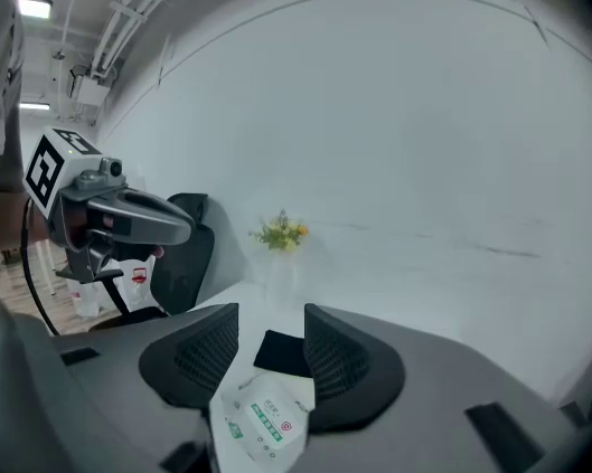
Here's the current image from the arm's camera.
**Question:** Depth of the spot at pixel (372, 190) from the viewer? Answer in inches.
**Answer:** It's 19.4 inches away.

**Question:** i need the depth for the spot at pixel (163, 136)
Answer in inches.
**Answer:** The depth is 31.9 inches.

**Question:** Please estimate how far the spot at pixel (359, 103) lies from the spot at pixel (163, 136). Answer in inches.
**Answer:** 45.8 inches or so.

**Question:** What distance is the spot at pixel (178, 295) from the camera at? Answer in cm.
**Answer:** 65.2 centimeters from the camera.

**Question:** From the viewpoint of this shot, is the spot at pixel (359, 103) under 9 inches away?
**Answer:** no

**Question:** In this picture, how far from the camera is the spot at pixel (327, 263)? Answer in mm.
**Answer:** Roughly 590 millimeters from the viewpoint.

